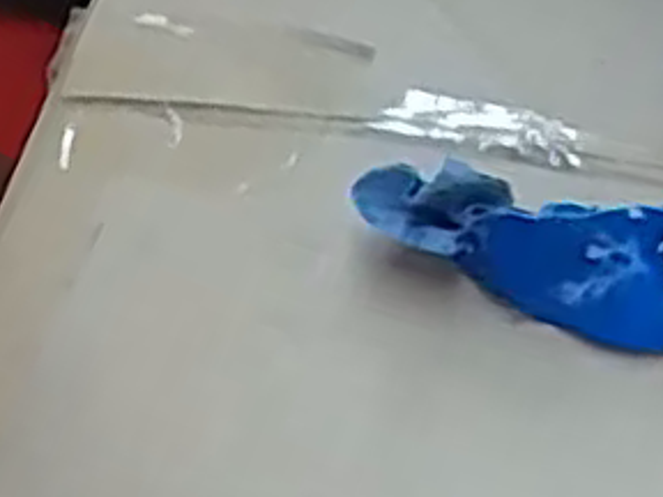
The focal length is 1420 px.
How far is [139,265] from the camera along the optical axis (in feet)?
1.064

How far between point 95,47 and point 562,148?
0.402 ft

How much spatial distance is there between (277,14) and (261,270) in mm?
85

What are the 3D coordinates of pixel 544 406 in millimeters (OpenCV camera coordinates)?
(44, 33, 301)

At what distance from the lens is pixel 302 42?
1.179ft

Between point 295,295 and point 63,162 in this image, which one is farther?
point 63,162

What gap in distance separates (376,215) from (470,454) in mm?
54

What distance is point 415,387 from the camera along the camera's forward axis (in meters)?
0.303

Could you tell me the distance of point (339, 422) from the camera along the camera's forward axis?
30.0cm

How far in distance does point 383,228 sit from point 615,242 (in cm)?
4.9

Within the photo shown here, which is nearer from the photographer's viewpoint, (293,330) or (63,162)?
(293,330)

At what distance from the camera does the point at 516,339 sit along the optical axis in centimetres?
30.9

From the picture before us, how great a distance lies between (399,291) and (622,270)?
0.049 meters

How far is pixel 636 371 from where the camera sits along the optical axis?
0.304m

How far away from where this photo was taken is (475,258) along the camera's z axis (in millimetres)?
305

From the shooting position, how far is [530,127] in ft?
1.116

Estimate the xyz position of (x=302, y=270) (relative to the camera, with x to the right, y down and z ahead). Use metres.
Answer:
(-0.006, 0.005, 0.317)

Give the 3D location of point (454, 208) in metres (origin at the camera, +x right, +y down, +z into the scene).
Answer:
(0.026, -0.009, 0.302)

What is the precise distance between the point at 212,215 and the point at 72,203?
0.035m

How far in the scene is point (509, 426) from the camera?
0.978 feet
